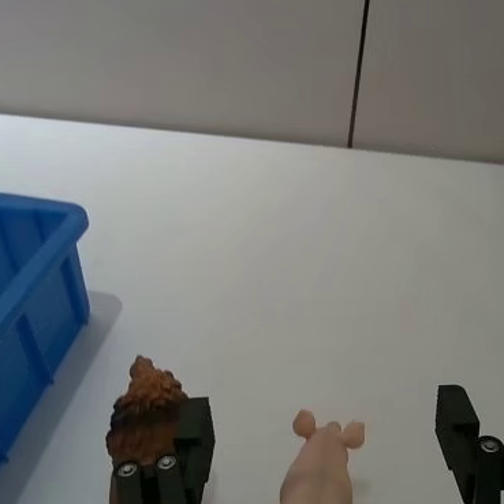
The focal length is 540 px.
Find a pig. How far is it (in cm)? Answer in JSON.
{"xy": [316, 488], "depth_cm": 20.4}
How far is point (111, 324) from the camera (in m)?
0.330
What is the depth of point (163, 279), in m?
0.365
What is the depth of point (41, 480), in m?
0.248
